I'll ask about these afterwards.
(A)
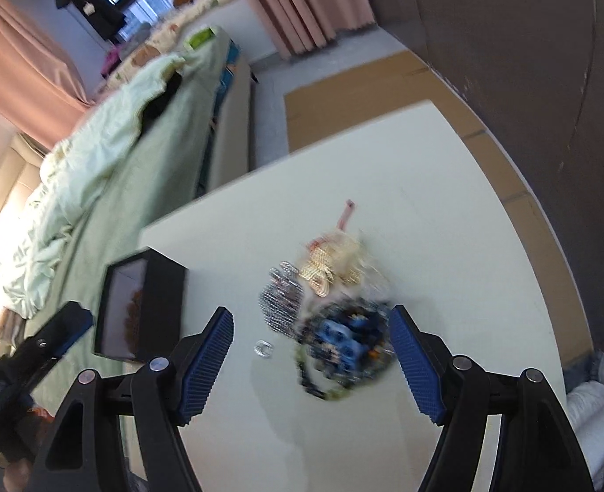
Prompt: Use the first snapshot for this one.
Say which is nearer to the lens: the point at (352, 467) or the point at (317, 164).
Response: The point at (352, 467).

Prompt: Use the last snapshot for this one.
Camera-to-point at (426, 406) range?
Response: Approximately 6.8 centimetres.

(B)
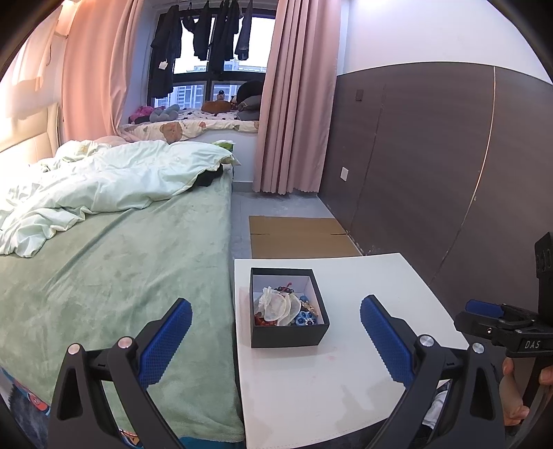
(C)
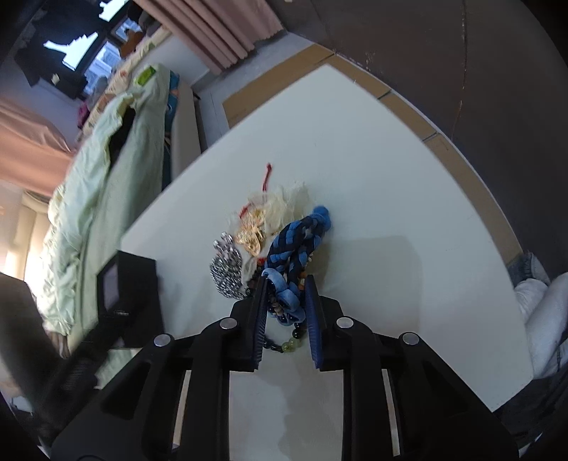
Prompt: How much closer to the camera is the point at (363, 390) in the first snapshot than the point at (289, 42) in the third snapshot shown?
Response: 91.2 centimetres.

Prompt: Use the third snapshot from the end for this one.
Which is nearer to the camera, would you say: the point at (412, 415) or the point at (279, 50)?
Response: The point at (412, 415).

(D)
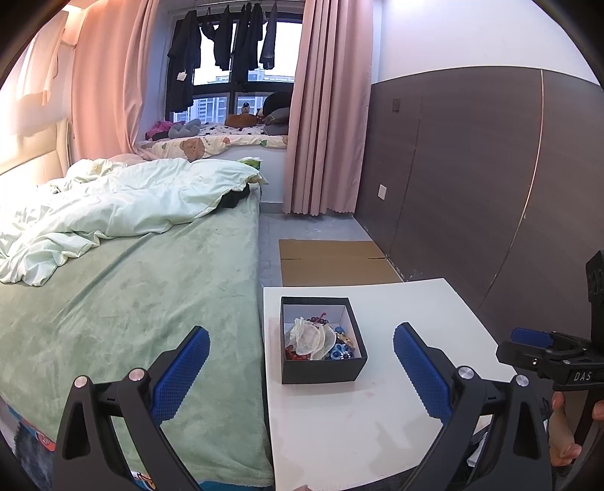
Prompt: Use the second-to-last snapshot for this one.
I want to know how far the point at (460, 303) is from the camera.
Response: Approximately 9.8 centimetres.

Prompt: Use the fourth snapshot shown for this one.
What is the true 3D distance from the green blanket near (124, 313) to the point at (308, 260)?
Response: Approximately 110.9 centimetres.

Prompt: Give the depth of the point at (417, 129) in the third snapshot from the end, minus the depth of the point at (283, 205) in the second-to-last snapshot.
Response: 58.2 centimetres.

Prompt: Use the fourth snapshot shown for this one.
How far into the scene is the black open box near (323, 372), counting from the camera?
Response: Approximately 26.9 centimetres.

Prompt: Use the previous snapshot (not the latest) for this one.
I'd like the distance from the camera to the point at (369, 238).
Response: Approximately 14.1 centimetres.

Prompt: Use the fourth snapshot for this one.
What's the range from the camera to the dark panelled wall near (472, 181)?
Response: Approximately 72.1 centimetres.

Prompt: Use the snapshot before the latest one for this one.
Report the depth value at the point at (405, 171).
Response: Approximately 13.8 centimetres.

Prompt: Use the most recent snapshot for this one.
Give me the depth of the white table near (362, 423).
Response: Approximately 23.4 centimetres.

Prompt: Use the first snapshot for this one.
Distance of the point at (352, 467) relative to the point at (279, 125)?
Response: Approximately 120.6 centimetres.

